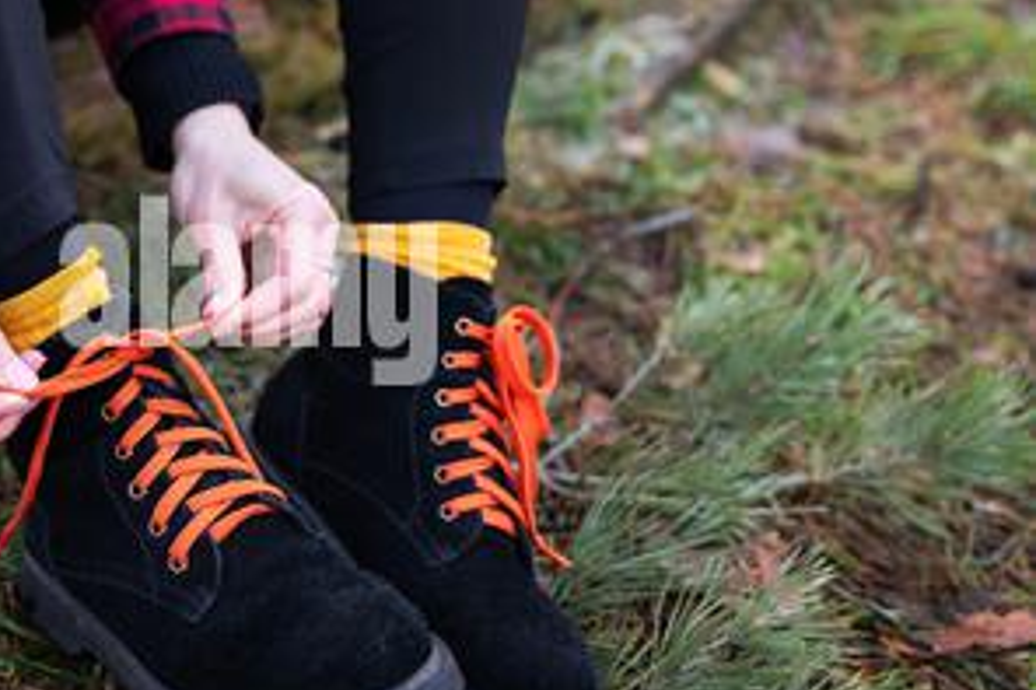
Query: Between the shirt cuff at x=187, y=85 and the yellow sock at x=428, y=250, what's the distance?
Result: about 15.1cm
